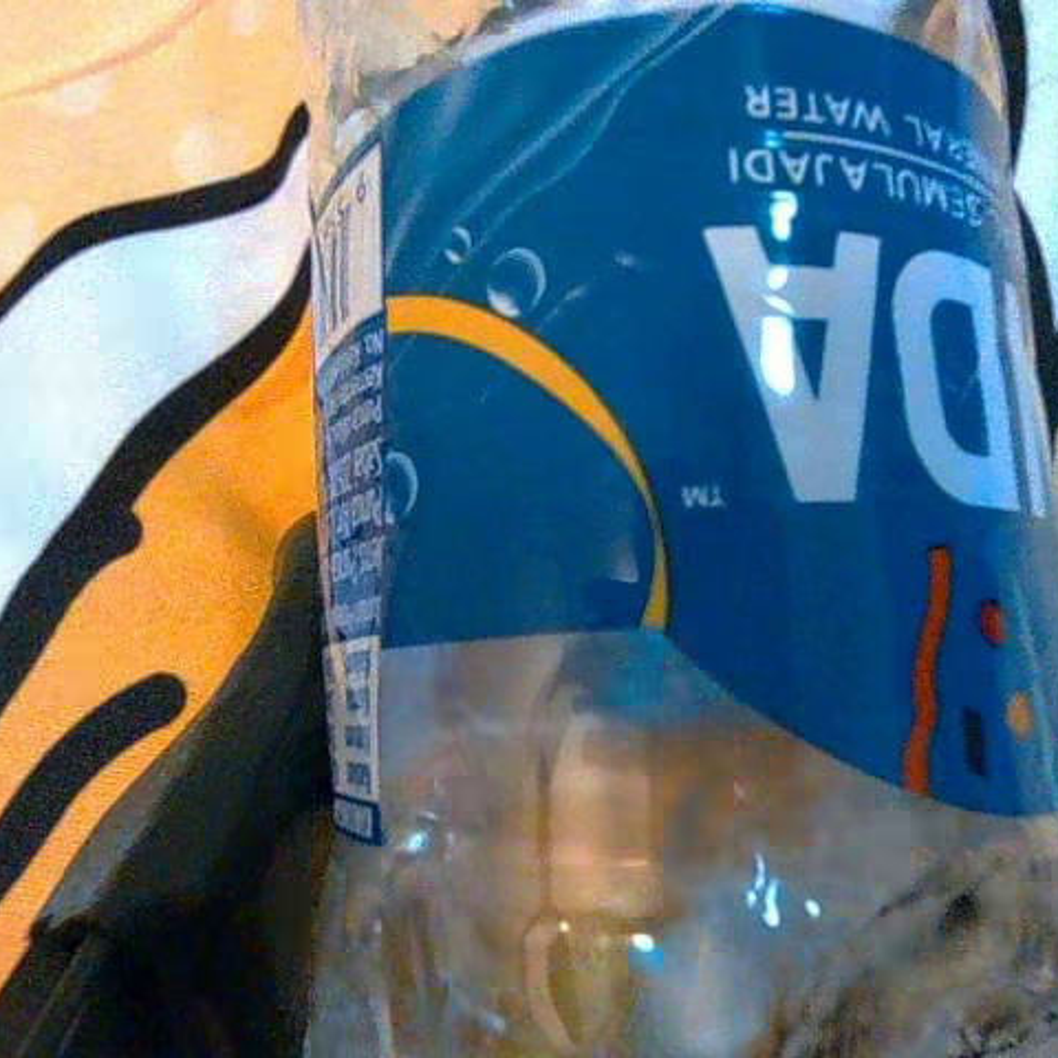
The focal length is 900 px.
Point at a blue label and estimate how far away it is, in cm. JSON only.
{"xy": [728, 419], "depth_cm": 6.0}
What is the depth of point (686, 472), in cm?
5.9
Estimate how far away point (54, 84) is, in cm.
13.3
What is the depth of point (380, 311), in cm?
6.8
